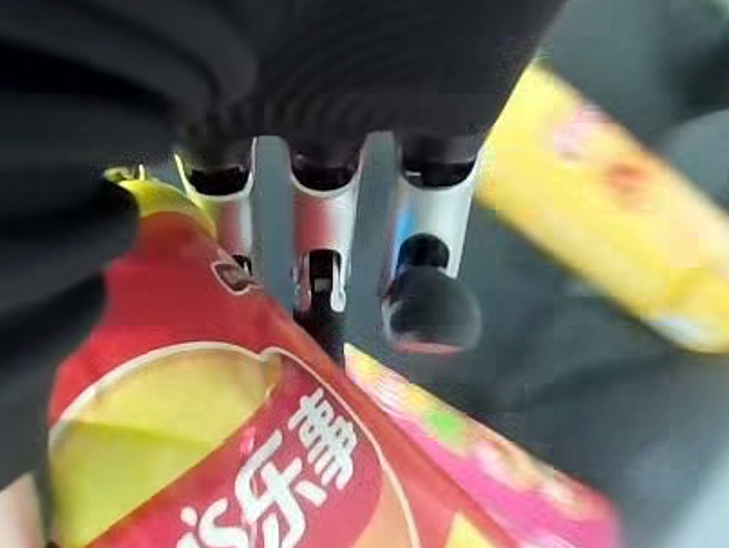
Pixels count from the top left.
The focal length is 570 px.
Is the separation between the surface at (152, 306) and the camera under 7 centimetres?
no
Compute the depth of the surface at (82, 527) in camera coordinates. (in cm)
8.0 centimetres
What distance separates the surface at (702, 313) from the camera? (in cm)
31.3 centimetres
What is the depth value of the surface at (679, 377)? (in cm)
34.0 centimetres
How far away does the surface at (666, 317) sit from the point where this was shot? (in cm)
32.1 centimetres
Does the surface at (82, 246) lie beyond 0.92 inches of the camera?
yes
